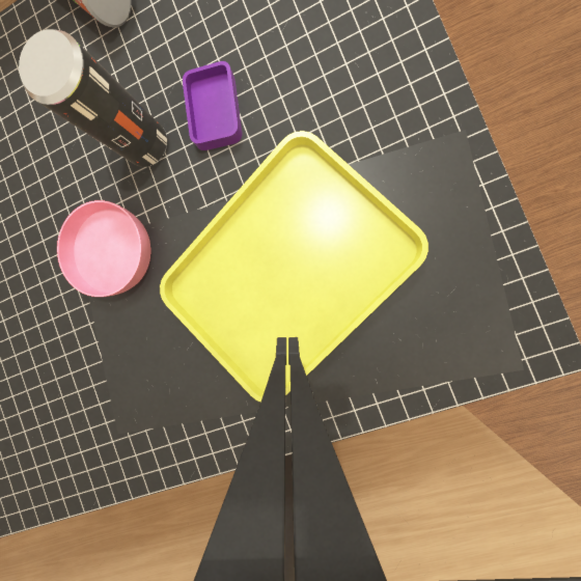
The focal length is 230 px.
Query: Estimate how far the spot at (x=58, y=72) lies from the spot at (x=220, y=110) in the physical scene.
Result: 0.158 meters
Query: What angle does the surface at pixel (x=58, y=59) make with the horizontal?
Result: 0 degrees
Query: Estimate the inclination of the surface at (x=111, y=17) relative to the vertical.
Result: 0 degrees
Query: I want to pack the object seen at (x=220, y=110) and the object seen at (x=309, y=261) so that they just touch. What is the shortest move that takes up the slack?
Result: 0.055 meters
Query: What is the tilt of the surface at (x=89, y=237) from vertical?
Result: 90 degrees
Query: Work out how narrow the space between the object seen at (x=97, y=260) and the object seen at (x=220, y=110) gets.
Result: 0.126 meters
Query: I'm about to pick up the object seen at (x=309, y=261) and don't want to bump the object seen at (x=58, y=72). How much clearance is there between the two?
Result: 0.123 meters
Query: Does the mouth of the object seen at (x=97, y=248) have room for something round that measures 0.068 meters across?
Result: yes
